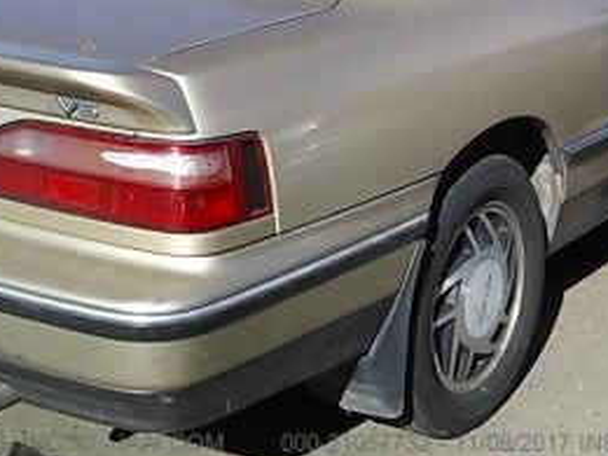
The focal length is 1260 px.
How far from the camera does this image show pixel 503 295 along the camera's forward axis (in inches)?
136

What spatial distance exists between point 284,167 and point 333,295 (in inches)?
12.9

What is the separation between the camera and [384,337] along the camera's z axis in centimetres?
296

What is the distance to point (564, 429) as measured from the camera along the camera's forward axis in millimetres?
3463

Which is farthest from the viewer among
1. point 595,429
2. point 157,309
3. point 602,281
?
point 602,281

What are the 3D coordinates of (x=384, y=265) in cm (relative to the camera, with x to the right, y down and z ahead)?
(18, 8, 279)

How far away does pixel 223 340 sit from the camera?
2416 mm

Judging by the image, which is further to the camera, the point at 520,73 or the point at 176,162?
the point at 520,73

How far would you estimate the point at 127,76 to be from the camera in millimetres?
2345

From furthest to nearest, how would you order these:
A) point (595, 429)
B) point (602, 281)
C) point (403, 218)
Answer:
point (602, 281)
point (595, 429)
point (403, 218)

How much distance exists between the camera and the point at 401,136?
2.78 metres

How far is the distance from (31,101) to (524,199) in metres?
1.46

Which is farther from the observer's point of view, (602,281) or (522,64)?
(602,281)

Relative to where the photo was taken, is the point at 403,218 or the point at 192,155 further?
the point at 403,218

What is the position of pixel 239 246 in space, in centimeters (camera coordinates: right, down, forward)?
(-12, 4, 243)

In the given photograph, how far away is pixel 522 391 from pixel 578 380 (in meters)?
0.19

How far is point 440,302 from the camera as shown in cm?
320

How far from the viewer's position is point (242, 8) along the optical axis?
2.78 m

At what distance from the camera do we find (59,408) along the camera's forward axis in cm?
254

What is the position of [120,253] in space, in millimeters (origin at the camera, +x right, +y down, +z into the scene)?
(-351, 49, 2402)

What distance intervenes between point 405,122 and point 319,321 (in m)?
0.49

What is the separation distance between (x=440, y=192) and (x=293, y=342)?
2.08 feet

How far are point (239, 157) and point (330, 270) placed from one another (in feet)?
1.14
